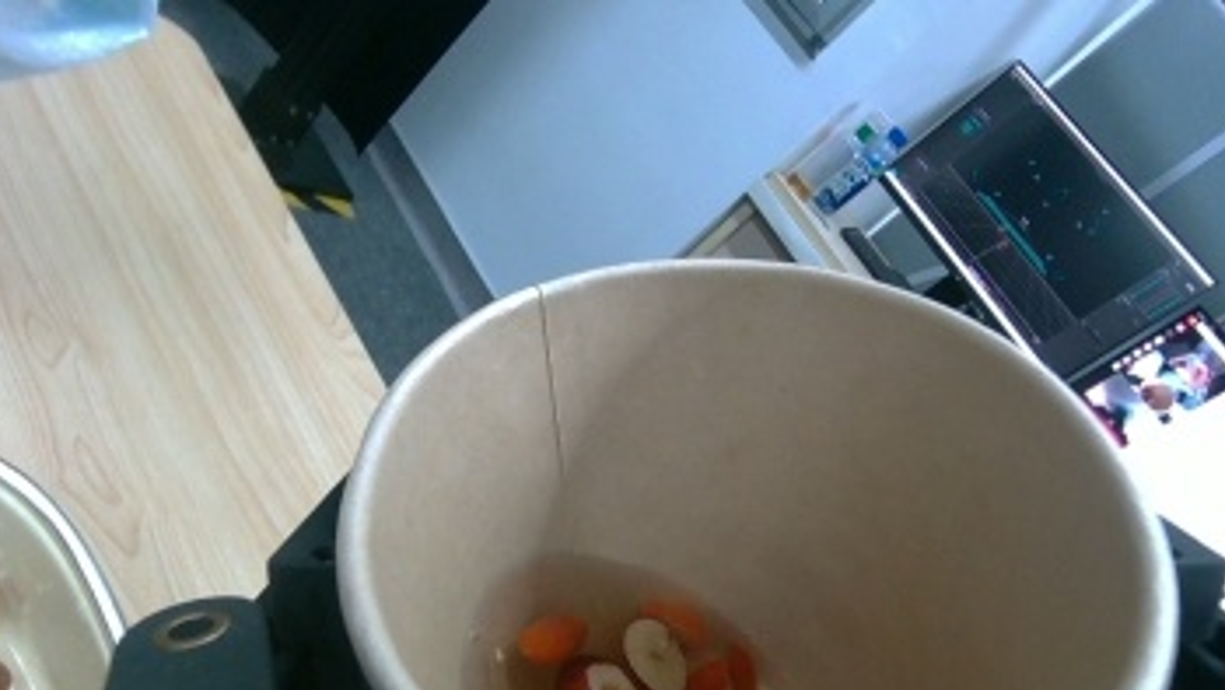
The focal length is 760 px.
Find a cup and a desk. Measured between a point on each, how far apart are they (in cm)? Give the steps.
Cup: at (761, 541), depth ≈ 12.5 cm
Desk: at (117, 285), depth ≈ 39.8 cm
Gap in the image plane ≈ 31.0 cm
Depth gap = 39.8 − 12.5 = 27.3 cm
Straight-line distance = √(gap in the image plane² + depth gap²) = √(31.0² + 27.3²) = 41.3 cm
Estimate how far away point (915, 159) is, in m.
1.71
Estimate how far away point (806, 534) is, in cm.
11.9
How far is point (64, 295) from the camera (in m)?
0.37
